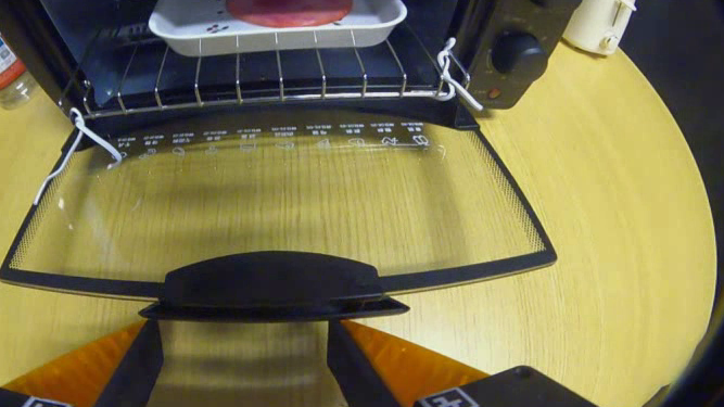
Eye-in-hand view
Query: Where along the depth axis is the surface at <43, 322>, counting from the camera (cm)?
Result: 14.3 cm
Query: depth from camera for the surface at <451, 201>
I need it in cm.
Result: 23.0 cm
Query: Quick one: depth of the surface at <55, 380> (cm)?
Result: 6.8 cm
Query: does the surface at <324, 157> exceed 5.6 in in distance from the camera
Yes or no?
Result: Yes
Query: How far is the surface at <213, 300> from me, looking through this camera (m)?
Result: 0.145 m
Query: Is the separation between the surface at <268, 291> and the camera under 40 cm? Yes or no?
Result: Yes
